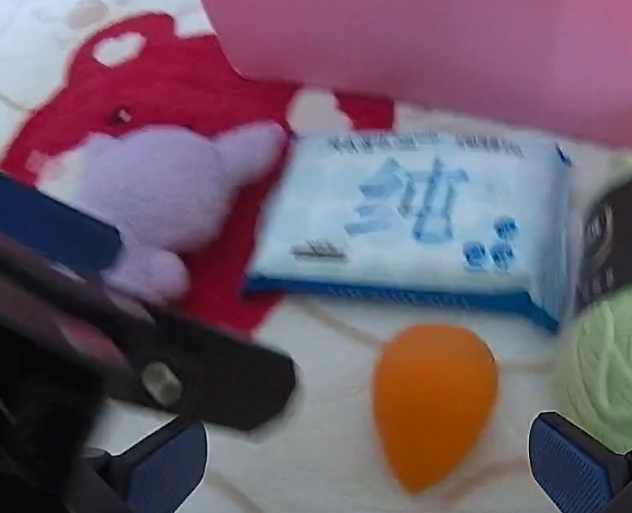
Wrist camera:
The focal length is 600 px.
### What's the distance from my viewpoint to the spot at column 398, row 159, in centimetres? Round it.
24 cm

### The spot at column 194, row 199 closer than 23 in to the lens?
Yep

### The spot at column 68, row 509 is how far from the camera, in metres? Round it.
0.07 m

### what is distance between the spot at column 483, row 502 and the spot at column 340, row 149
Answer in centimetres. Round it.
15 cm

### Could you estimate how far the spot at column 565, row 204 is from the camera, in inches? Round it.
9 in

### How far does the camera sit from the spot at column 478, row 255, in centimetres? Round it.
21 cm

